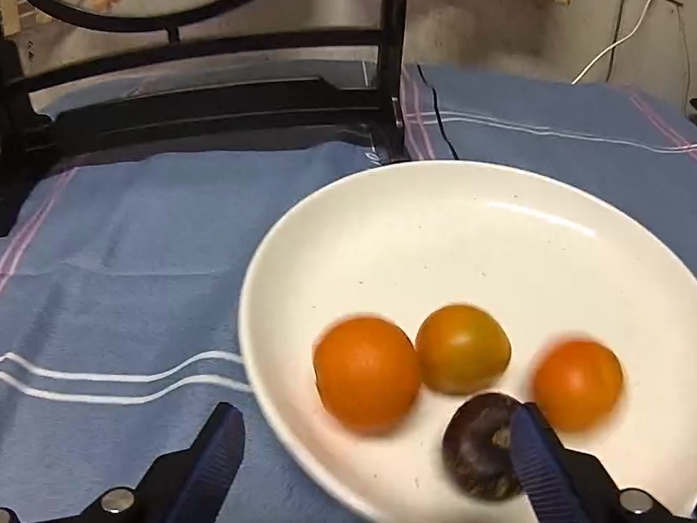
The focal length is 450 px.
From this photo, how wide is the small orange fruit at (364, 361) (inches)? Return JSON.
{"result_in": 1.5}
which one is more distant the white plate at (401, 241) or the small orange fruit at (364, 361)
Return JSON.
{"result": "white plate"}
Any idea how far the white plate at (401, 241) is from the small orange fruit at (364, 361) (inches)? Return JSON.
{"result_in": 4.9}
